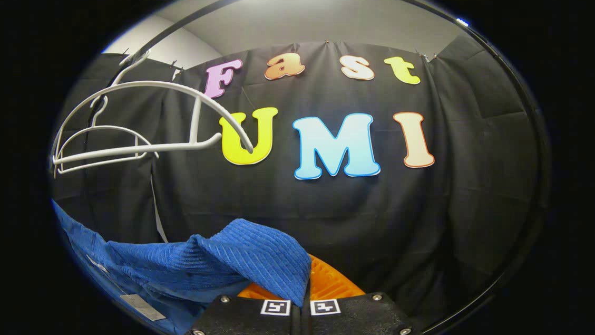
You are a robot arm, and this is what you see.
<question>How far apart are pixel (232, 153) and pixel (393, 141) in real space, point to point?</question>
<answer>0.688 m</answer>
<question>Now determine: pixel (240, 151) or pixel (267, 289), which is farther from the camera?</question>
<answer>Pixel (240, 151)</answer>
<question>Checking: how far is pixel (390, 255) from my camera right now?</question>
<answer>0.555 m</answer>
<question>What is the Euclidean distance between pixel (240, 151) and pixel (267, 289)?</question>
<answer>0.676 m</answer>
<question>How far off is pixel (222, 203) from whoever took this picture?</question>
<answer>0.649 m</answer>
